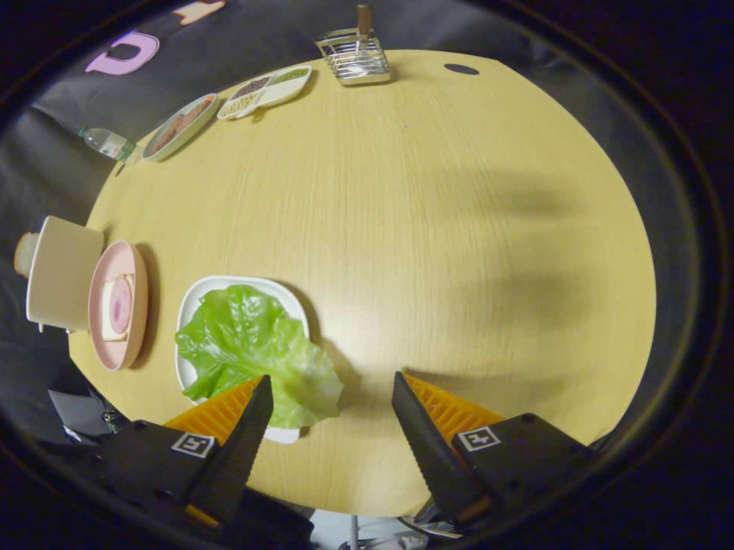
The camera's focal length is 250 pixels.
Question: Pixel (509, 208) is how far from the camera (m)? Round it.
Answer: 0.18 m

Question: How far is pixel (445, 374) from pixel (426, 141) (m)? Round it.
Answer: 0.24 m

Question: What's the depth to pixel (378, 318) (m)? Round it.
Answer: 0.18 m

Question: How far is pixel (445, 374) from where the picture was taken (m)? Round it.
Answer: 0.16 m

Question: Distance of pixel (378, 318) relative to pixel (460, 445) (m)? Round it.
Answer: 0.12 m

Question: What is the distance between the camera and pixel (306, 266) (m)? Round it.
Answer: 0.20 m

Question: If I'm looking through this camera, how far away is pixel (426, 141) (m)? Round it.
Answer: 0.21 m

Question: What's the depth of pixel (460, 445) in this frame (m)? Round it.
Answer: 0.06 m

